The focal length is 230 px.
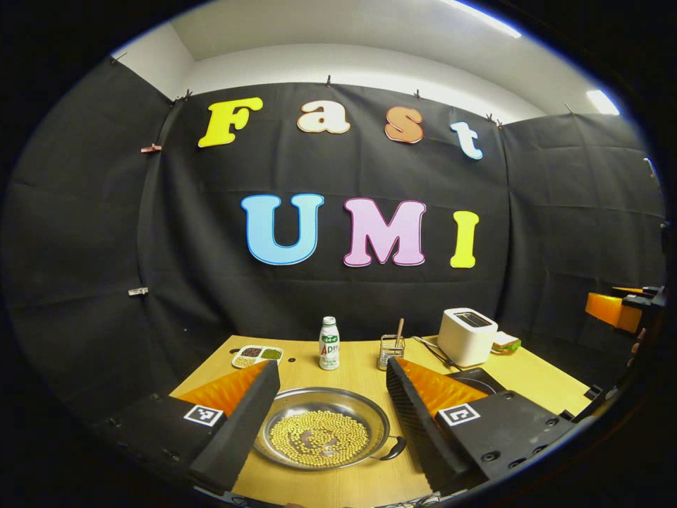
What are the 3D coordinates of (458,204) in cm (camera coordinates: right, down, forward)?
(58.8, -27.2, 96.7)

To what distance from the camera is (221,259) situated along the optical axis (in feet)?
2.735

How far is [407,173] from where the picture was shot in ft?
3.074

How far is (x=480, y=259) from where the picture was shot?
0.996 m

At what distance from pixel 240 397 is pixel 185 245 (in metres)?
0.921

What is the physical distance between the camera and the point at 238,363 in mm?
602

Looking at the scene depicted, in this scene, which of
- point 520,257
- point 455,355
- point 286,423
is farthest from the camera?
point 520,257

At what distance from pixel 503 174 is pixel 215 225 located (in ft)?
4.957

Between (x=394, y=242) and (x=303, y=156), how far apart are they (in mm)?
579

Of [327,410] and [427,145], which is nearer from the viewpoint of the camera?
[327,410]

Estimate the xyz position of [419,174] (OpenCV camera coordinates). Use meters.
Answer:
(0.377, -0.418, 0.943)

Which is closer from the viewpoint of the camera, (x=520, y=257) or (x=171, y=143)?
(x=171, y=143)

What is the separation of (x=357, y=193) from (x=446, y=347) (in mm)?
774

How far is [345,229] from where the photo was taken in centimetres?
92.5

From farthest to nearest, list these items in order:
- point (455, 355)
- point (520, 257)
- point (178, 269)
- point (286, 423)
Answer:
point (520, 257) → point (178, 269) → point (455, 355) → point (286, 423)

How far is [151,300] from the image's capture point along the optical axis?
68.8 centimetres

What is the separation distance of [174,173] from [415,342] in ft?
4.304

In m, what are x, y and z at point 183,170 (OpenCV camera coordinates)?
(-0.681, -0.426, 0.758)

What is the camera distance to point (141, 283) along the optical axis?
66.2cm

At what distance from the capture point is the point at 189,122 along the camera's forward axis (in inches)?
29.51

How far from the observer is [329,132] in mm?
896

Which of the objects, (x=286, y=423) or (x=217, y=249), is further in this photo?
(x=217, y=249)

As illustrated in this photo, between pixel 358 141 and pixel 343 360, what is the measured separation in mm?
1031
